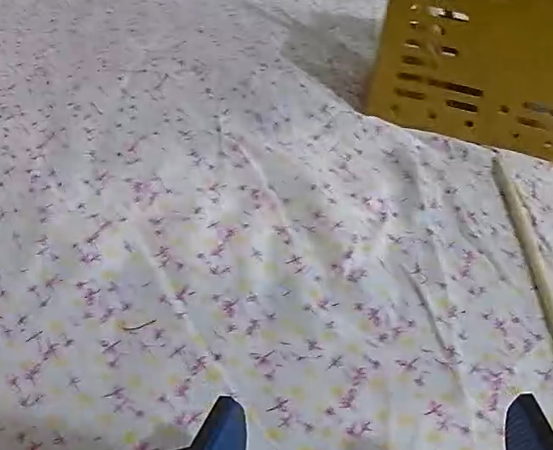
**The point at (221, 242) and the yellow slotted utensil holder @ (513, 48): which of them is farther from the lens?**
The yellow slotted utensil holder @ (513, 48)

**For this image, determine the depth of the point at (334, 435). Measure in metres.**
~0.162m

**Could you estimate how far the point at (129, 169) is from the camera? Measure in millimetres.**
~257mm

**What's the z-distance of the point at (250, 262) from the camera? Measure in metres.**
~0.217m

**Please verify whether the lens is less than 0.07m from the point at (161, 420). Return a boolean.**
False

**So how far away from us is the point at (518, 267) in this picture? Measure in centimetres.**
~22.3cm

